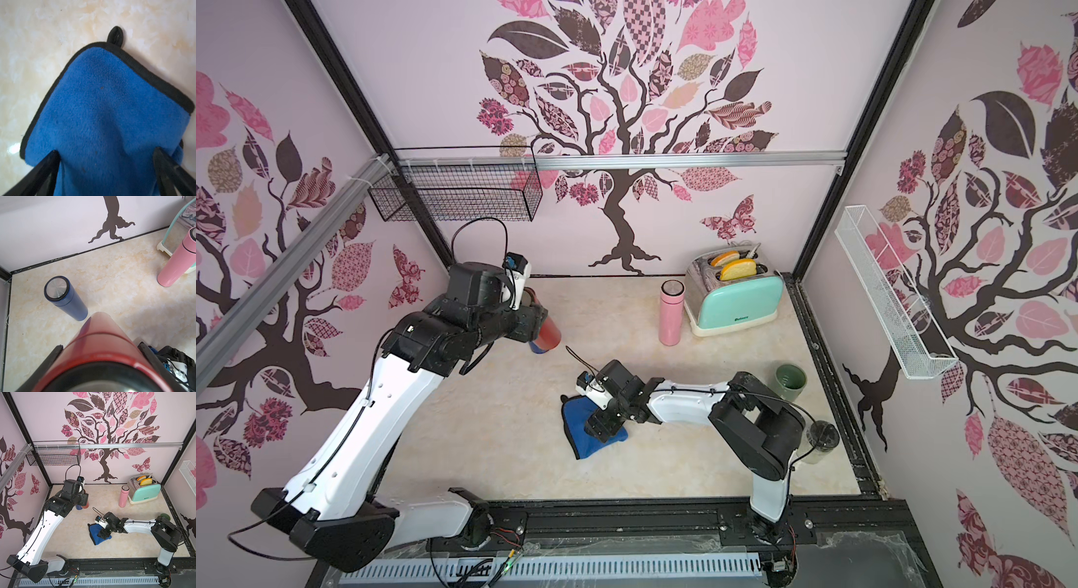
pointing line of jaws within 1 cm of the blue cloth @ 104,104 no
Please estimate how far the blue cloth @ 104,104 lies ahead of the gripper tips along its pointing axis. (in centimetres) 2.5 cm
